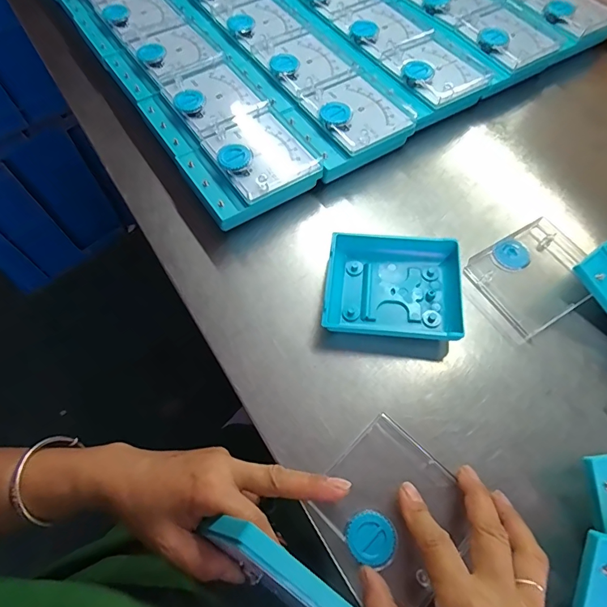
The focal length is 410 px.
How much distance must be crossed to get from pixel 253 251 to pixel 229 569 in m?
0.257

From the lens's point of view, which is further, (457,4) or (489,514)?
(457,4)

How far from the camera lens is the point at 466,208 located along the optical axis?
0.414 metres

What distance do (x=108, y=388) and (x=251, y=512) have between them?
4.985 feet

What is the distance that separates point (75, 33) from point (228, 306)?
0.453 m

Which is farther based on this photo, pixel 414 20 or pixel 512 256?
pixel 414 20

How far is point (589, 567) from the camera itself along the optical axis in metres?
0.239

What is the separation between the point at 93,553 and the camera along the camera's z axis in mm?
425

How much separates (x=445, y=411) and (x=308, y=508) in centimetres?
12.8

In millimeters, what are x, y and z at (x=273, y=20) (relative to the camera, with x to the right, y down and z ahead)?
(-38, -351, 508)

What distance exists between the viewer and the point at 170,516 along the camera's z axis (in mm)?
260

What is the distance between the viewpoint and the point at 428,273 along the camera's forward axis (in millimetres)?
369

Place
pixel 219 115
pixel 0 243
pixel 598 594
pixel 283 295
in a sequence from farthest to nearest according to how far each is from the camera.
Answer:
pixel 0 243 > pixel 219 115 > pixel 283 295 > pixel 598 594

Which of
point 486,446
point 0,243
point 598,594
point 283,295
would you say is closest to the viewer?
point 598,594

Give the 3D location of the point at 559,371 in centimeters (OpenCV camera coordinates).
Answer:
(21.2, 5.6, 33.9)

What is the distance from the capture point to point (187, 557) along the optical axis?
0.260 meters

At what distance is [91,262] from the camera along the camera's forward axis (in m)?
1.324

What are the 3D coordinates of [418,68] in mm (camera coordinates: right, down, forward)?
(125, -257, 448)

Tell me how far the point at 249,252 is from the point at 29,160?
3.230ft

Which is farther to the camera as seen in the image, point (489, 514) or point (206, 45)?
point (206, 45)

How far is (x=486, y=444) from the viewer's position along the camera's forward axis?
1.017ft

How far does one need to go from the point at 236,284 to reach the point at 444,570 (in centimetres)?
26.4

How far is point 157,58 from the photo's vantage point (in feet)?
1.507
